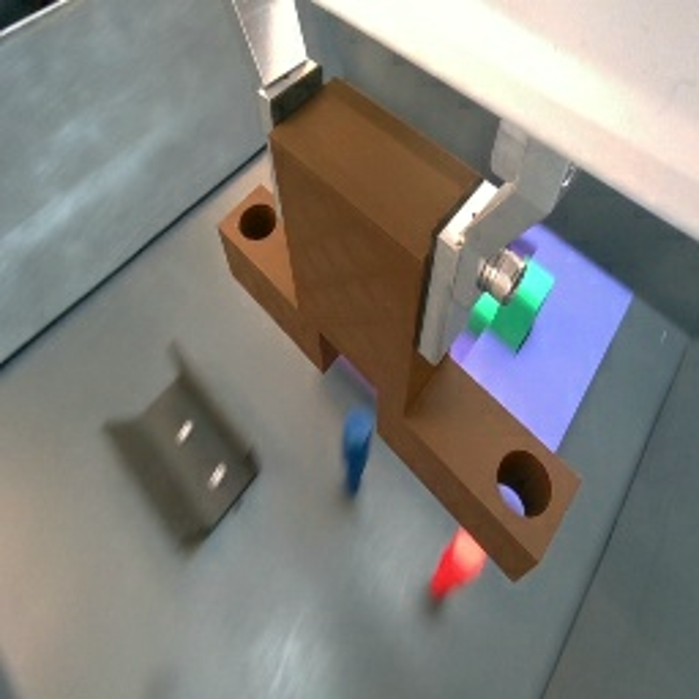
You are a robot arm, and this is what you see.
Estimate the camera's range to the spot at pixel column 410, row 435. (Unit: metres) 0.17 metres
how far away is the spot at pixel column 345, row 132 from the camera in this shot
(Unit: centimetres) 13 centimetres
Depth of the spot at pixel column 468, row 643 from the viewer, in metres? 0.36 metres
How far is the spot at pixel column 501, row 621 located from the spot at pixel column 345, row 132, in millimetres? 350 millimetres
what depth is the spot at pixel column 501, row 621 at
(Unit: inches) 14 inches
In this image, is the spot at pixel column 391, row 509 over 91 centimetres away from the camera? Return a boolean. false
